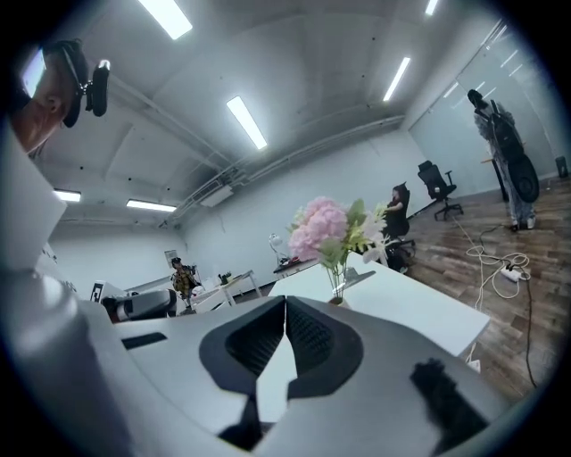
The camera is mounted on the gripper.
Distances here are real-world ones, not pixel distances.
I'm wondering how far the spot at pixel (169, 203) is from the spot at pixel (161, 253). about 1.54 m
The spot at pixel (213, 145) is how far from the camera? about 2.50 m
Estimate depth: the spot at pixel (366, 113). about 2.92 m
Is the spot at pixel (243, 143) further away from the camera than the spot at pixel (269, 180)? nope
